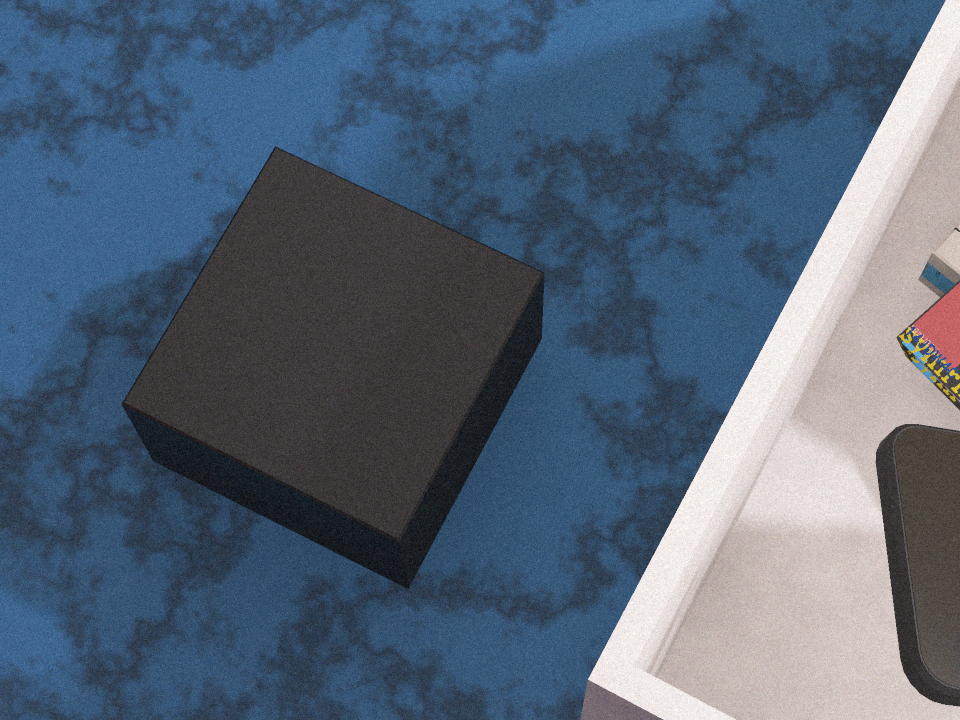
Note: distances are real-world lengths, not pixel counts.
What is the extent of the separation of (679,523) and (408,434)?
0.185 metres

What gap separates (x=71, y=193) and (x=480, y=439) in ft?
0.590

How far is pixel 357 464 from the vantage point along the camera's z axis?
655mm

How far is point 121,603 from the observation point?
0.708m

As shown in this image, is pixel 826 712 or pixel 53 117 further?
pixel 53 117

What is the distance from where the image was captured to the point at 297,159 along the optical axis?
69.1 cm

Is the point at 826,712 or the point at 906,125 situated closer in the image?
the point at 906,125

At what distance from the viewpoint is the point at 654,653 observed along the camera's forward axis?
0.566 metres

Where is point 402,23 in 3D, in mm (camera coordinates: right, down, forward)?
(-29, -126, 780)

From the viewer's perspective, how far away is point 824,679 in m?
0.693

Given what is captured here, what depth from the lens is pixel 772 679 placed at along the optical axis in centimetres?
69.3

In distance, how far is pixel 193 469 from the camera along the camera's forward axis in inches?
27.64

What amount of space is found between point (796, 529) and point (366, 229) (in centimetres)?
17.9

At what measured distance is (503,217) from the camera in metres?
0.753

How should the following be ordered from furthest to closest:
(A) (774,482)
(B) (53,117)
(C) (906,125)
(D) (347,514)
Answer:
1. (B) (53,117)
2. (A) (774,482)
3. (D) (347,514)
4. (C) (906,125)

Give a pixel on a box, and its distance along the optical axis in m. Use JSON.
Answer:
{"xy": [339, 365], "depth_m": 0.666}

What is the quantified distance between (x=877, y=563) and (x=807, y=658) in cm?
4.1

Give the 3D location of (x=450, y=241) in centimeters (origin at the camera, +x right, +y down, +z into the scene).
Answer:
(-1.0, -3.9, 68.0)
